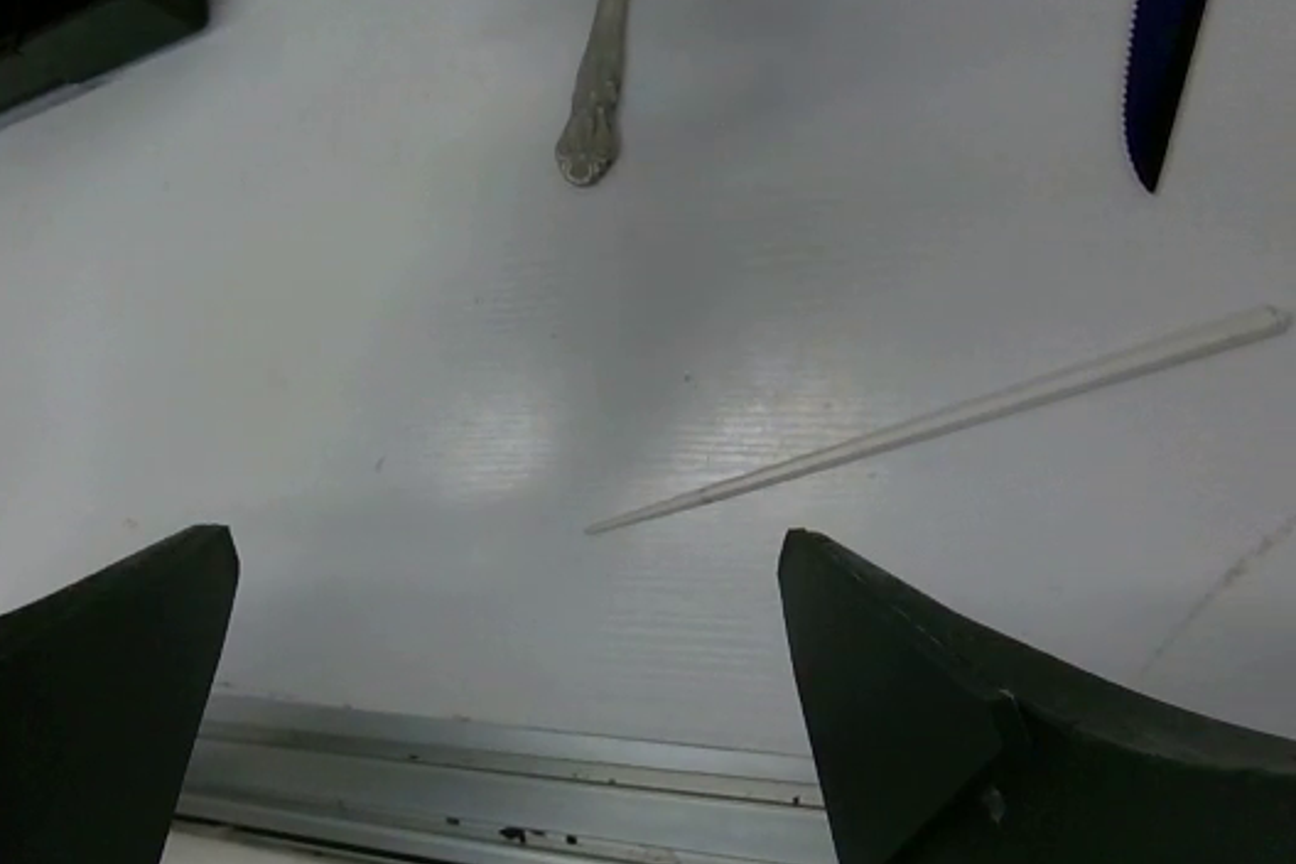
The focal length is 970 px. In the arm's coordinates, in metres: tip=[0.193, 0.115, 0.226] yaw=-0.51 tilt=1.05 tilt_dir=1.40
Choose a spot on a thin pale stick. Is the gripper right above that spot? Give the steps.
Thin pale stick: pixel (1257, 325)
Where the gripper would land: (833, 535)
Gap right in the image ~ 0.124 m
Gap up in the image ~ 0.063 m
Image right, in the arm's axes = (cos(yaw), sin(yaw)) = (cos(-0.51), sin(-0.51)) = (0.873, -0.488)
Image up, in the arm's axes = (-sin(yaw), cos(yaw)) = (0.488, 0.873)
Move = gap right * image right + gap up * image up = 0.124 * (0.873, -0.488) + 0.063 * (0.488, 0.873) = (0.139, -0.006) m
New position = tip + move = (0.193, 0.115) + (0.139, -0.006) = (0.332, 0.109) m
Distance to move = sqrt(0.139**2 + (-0.006)**2) = 0.139 m
Lined up (within 0.02 m)? 0.139 >= 0.02, so no
